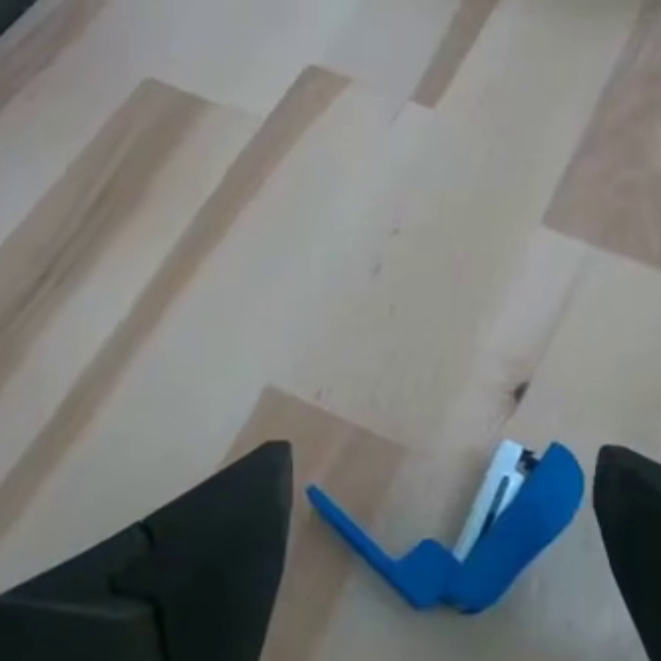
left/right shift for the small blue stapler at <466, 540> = 0.7cm to the right.
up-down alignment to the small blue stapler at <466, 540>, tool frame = 2.8cm down.
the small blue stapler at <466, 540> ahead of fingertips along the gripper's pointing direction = 1.8cm.
